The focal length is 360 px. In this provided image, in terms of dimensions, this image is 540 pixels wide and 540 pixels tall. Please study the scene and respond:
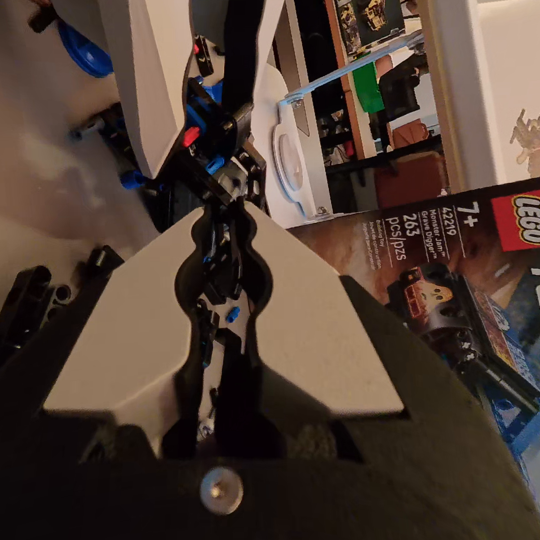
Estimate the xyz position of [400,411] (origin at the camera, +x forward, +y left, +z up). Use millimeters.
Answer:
(70, -22, -24)

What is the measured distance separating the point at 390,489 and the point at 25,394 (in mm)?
61

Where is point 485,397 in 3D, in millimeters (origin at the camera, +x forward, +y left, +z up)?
(221, -114, -67)

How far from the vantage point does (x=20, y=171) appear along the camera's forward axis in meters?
0.116

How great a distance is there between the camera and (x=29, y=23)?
12.4 cm

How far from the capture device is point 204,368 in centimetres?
19.8

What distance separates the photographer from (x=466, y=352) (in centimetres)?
22.2

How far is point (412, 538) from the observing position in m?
0.051

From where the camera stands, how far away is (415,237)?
0.743 feet

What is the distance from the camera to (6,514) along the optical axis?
0.150ft

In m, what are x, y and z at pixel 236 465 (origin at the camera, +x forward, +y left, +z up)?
(0.055, 0.006, -0.028)

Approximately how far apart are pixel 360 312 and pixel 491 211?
164 mm

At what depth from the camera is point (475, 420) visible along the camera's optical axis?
7.0cm

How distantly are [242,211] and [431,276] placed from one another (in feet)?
0.479

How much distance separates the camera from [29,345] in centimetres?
7.0
